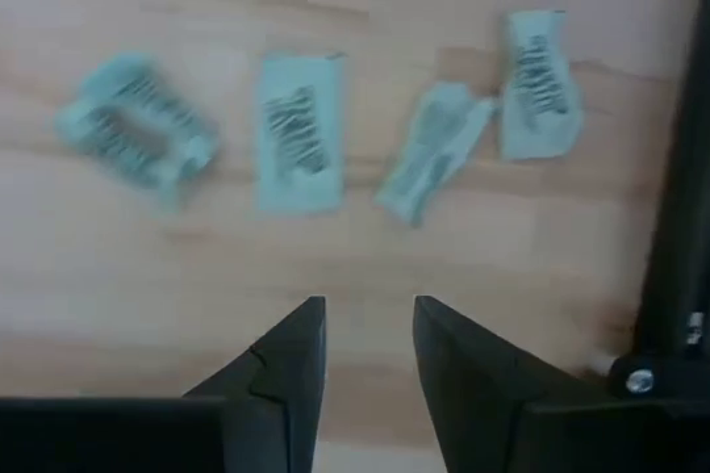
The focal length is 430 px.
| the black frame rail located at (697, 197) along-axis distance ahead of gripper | 77 mm |
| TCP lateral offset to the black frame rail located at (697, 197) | Right by 143 mm |
